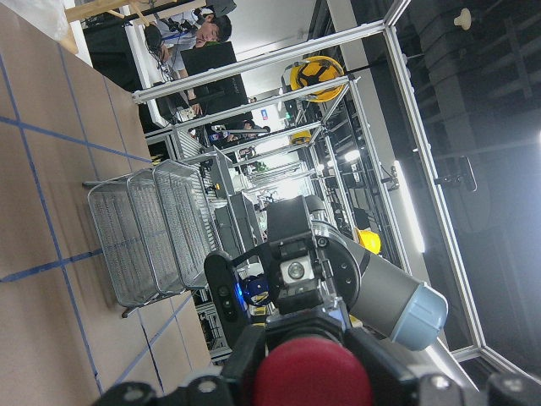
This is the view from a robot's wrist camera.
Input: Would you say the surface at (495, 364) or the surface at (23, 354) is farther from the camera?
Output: surface at (495, 364)
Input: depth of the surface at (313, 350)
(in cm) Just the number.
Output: 12.7
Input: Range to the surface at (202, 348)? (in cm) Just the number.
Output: 132.4
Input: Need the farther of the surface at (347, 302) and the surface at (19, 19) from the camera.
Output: surface at (19, 19)
